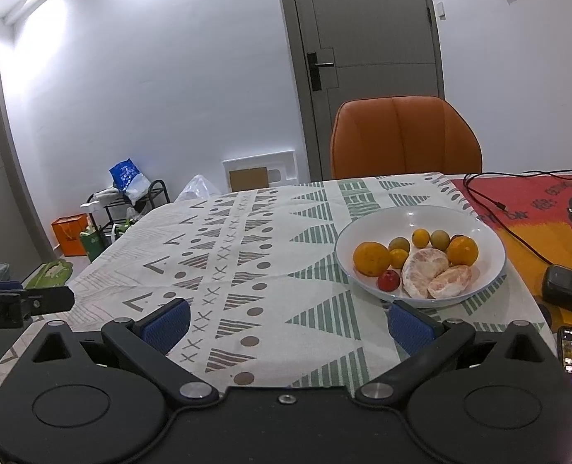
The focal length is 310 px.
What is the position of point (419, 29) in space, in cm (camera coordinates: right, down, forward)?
(73.4, -110.5, 129.6)

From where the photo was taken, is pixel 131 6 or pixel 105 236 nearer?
pixel 131 6

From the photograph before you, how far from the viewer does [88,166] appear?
186.0 centimetres

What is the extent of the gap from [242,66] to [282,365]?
5.443ft

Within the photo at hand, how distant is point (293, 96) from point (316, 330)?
154.3cm

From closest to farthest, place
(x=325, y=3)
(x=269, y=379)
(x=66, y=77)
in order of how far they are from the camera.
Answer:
(x=269, y=379)
(x=325, y=3)
(x=66, y=77)

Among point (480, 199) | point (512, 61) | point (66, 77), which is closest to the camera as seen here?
point (480, 199)

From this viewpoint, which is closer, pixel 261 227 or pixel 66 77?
pixel 261 227

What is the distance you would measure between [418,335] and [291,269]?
0.281 meters

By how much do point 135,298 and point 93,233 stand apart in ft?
6.048

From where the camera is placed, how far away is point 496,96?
35.74 inches

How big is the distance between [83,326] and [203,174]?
160.1 cm

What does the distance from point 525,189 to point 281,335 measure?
537 millimetres

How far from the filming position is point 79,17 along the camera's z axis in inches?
53.28

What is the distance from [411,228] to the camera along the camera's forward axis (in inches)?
14.41

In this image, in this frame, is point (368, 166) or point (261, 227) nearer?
point (261, 227)

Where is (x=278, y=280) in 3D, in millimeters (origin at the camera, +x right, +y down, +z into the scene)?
(-8, 57, 360)

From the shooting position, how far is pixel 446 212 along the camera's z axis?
0.362 m

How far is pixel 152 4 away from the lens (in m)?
1.347

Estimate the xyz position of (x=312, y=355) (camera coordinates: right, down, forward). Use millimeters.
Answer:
(23, 107, 252)

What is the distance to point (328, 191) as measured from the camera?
57.9 centimetres

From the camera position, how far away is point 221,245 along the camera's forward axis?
1.503 feet

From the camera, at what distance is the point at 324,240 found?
423 mm
